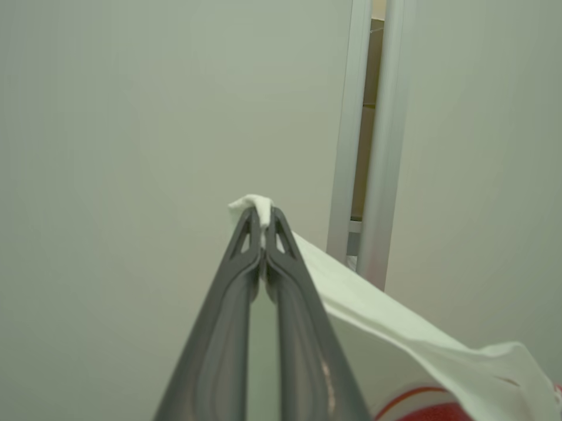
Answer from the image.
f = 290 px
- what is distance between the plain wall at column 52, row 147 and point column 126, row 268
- about 17.8 centimetres
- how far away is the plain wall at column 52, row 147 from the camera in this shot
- about 32.4 centimetres
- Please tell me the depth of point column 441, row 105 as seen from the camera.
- about 40.8 centimetres
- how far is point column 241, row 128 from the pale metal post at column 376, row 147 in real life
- about 18.4 centimetres
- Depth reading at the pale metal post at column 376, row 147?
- about 40.2 centimetres
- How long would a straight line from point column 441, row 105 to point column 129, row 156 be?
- about 42.1 centimetres
